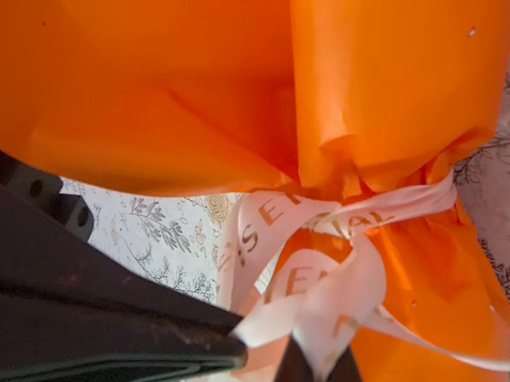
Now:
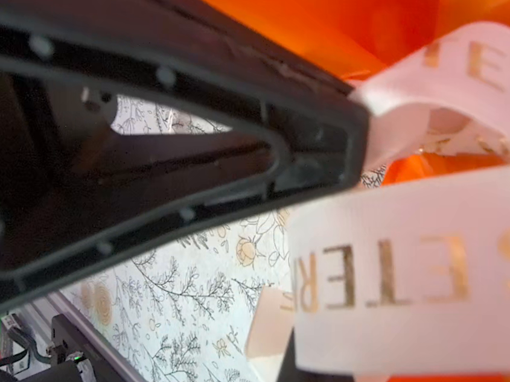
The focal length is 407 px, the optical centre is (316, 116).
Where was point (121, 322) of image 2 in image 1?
hidden
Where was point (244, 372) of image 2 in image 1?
hidden
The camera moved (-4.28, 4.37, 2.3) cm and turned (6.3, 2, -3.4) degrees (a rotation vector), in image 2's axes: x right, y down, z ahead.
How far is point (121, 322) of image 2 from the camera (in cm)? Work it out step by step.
Same point in image 1: hidden, so can't triangulate
Depth ≈ 36.9 cm
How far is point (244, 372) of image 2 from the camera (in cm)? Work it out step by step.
Same point in image 1: hidden, so can't triangulate
Depth ≈ 25.9 cm
